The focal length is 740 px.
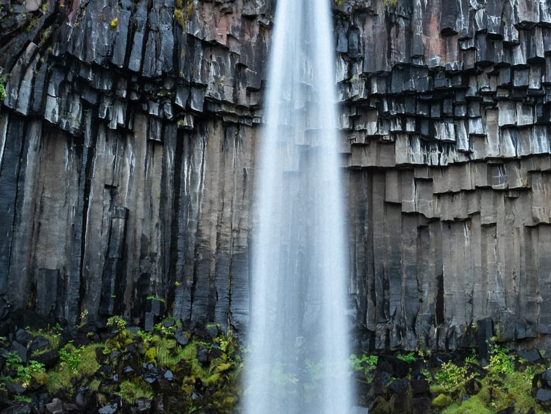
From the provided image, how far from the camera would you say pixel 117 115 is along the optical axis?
19.2 meters

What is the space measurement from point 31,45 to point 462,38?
10523mm

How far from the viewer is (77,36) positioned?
713 inches

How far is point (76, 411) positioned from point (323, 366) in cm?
673

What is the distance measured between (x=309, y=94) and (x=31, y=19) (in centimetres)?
727

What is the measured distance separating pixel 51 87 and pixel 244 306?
24.3 ft

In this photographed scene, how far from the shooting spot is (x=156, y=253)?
19516 millimetres

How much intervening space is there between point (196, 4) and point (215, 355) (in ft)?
29.6

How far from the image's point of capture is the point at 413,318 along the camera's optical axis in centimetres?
2040

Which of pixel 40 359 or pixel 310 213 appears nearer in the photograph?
pixel 40 359

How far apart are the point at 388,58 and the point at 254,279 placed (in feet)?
22.4

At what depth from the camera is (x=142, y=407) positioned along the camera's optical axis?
15.8 metres

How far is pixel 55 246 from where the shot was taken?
18.2 metres

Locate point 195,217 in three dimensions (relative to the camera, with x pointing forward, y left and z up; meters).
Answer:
(20.24, 2.16, -0.28)

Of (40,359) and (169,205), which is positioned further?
(169,205)

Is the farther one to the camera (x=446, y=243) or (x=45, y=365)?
(x=446, y=243)

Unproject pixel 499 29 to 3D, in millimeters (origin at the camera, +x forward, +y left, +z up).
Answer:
(18334, -5528, 4369)

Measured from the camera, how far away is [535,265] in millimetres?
19566

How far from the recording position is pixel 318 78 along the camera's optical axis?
66.0 ft

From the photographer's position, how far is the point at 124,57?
18539 millimetres

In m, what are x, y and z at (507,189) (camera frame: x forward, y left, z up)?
(19.87, -6.22, 0.47)
